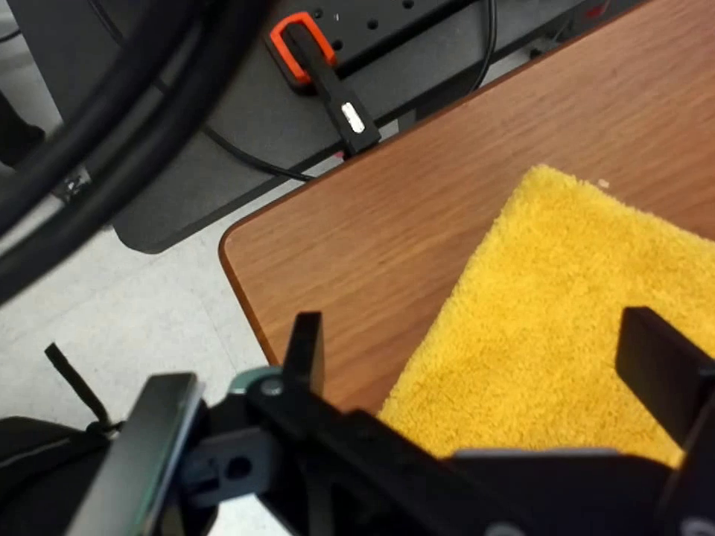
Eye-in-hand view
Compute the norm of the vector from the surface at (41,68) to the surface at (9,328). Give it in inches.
41.9 inches.
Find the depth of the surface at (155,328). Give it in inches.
47.1 inches.
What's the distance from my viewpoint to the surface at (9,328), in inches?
48.7 inches.
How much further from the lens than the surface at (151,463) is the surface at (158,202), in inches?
9.5 inches.
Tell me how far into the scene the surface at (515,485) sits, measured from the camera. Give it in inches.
3.4 inches.
